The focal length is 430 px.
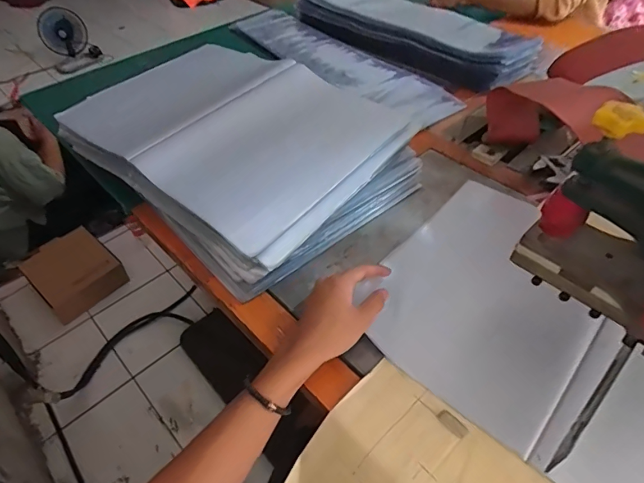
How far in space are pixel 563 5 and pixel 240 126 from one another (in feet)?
2.97

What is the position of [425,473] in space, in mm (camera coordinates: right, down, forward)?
(93, 210, 400)

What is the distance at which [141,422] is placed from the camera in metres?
1.22

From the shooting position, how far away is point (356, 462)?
0.41 meters

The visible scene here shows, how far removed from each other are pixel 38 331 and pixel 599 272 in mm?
1512

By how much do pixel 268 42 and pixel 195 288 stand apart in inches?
33.81

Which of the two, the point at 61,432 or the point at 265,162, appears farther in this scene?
the point at 61,432

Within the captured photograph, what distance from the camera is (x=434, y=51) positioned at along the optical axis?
91.5cm

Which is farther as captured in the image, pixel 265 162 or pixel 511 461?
pixel 265 162

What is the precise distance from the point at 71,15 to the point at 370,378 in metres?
2.70

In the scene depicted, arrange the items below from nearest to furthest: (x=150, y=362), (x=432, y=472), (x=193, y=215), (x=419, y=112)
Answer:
(x=432, y=472) < (x=193, y=215) < (x=419, y=112) < (x=150, y=362)

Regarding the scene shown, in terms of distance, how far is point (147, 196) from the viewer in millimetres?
571

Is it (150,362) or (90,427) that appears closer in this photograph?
(90,427)

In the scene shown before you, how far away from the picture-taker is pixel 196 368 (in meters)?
1.33

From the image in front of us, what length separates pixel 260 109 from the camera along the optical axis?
628 mm

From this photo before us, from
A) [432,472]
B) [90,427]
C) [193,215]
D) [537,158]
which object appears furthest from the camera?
[90,427]

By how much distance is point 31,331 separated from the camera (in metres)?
1.33

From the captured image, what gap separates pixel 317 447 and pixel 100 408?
1036 mm

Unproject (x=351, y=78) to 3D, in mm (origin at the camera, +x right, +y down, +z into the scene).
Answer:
(58, -327, 874)

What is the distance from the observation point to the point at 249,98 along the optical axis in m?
0.64

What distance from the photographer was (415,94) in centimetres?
84.9

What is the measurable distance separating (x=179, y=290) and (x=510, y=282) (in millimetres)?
1196

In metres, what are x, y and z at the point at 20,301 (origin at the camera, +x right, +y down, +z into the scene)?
(-1.037, 0.208, 1.430)
